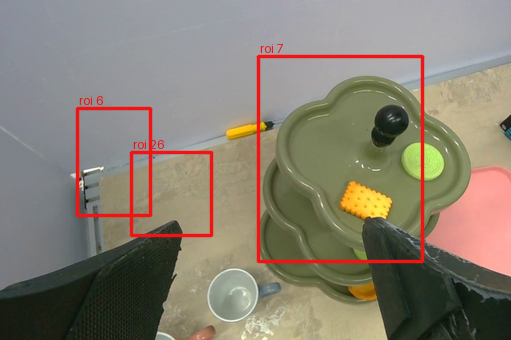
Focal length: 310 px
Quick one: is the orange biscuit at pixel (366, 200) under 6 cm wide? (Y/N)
Y.

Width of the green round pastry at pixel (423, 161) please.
5 cm.

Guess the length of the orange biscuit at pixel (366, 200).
5 cm.

